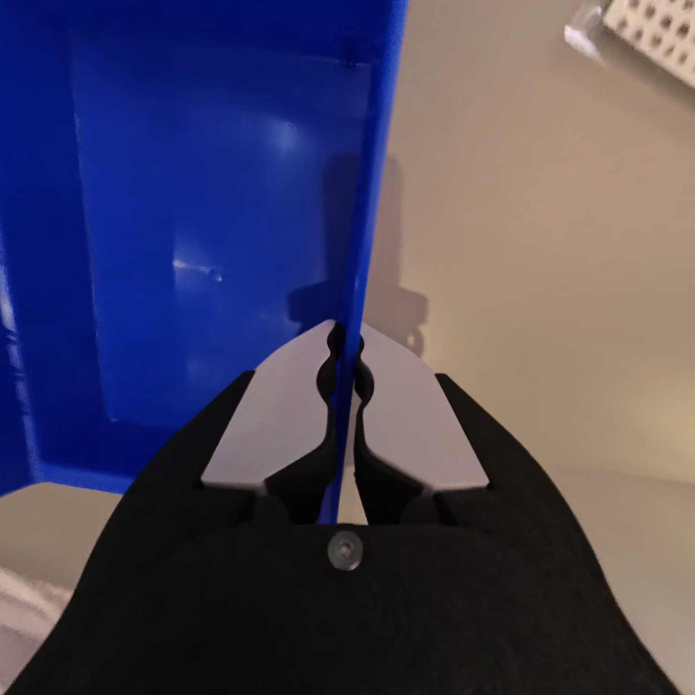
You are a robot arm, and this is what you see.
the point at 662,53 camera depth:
156 mm
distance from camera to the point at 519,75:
166 mm
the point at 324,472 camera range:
71 mm
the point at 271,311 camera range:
209 mm
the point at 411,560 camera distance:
47 mm
